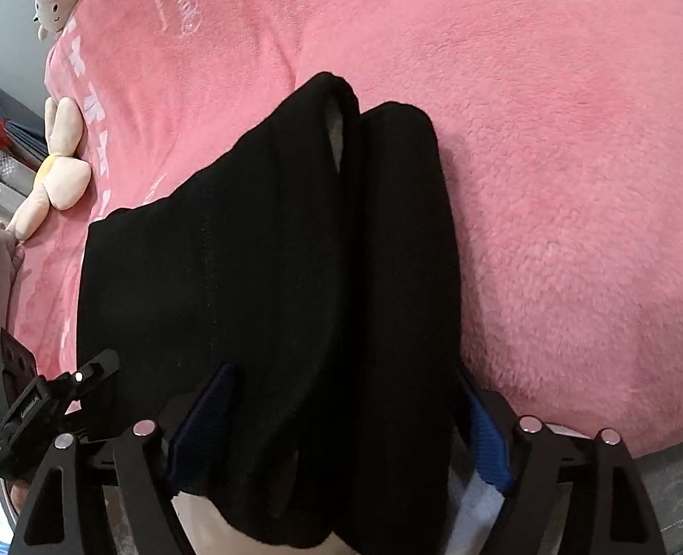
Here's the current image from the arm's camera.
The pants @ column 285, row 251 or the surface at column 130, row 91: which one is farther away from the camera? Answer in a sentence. Depth comparison of the pants @ column 285, row 251 and the surface at column 130, row 91: the farther is the surface at column 130, row 91.
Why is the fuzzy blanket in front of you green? The fuzzy blanket is actually pink, not green.
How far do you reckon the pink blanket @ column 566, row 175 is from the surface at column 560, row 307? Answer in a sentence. Measured in 3D, the distance from the pink blanket @ column 566, row 175 to the surface at column 560, row 307 is 5.0 cm.
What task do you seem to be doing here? I seem to be folding or handling a dark garment on a bed.
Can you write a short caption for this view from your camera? Black gripper jaws with blue pads reach over a folded black garment on a fuzzy pink blanket.
